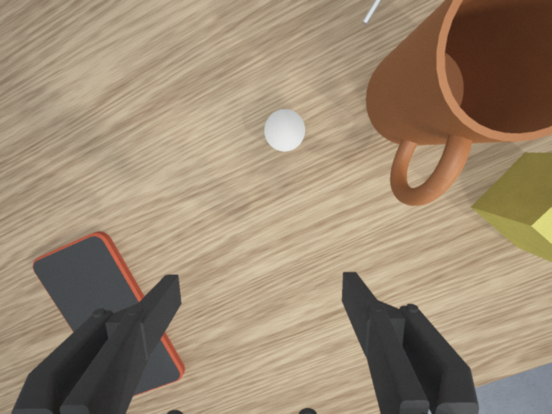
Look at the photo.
By my estimate, the cap near (284,129) is 181 mm from the camera.
By my estimate, the mug near (480,80) is 165 mm from the camera.
By my estimate, the phone near (106,285) is 219 mm from the camera.
By my estimate, the point at (356,341) is 229 mm from the camera.
By my estimate, the point at (133,27) is 185 mm from the camera.
By my estimate, the point at (119,50) is 189 mm from the camera.
